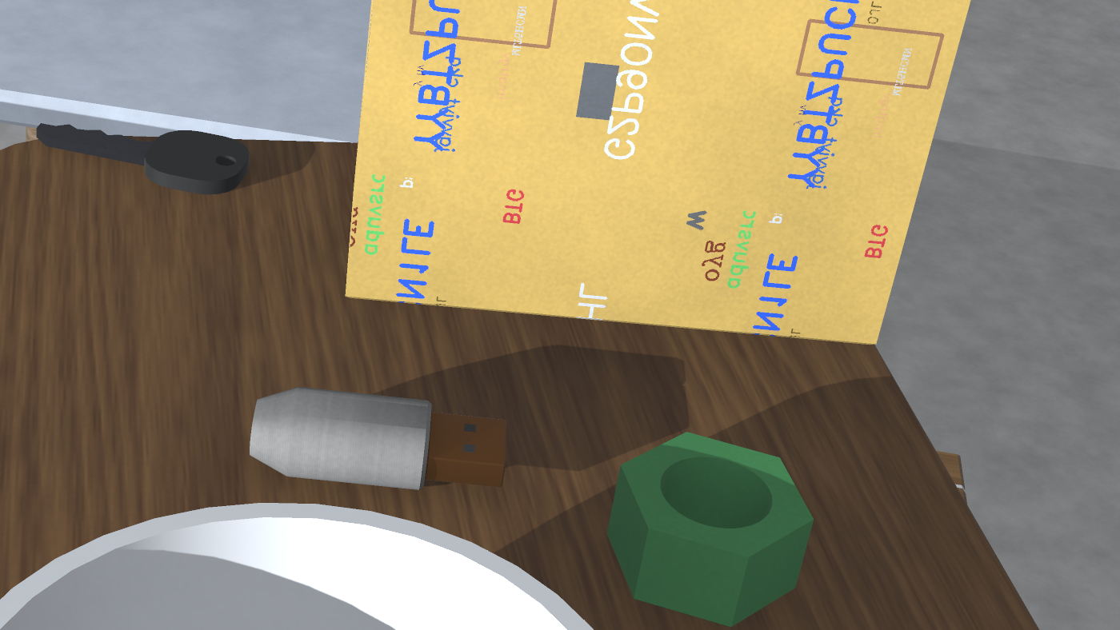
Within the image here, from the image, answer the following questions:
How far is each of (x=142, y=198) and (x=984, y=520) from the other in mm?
1748

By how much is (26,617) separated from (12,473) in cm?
6.1

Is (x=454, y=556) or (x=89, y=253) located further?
(x=89, y=253)

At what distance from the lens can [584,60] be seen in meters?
0.32

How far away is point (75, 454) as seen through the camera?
0.967ft

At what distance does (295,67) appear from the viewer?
1640mm

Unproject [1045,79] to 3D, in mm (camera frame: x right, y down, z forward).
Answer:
(749, -364, 2990)

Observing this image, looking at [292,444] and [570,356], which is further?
[570,356]

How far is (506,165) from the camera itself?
1.075ft

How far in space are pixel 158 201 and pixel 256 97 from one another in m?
1.25

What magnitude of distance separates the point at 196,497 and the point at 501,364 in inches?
2.49

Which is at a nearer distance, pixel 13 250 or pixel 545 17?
pixel 545 17

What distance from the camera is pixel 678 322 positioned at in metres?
0.35

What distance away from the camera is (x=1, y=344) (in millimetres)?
316

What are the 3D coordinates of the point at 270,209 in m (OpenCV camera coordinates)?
(-0.054, -0.020, 0.363)

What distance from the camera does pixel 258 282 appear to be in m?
0.34

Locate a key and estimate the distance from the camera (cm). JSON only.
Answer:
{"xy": [162, 156], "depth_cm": 36.8}

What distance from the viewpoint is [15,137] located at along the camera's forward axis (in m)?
2.40
